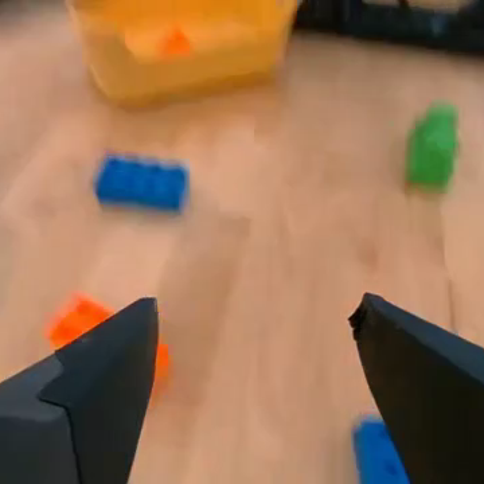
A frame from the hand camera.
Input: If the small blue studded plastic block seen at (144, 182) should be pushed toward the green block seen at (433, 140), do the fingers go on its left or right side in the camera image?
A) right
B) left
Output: B
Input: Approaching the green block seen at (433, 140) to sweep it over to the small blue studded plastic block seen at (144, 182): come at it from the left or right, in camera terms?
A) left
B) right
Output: B
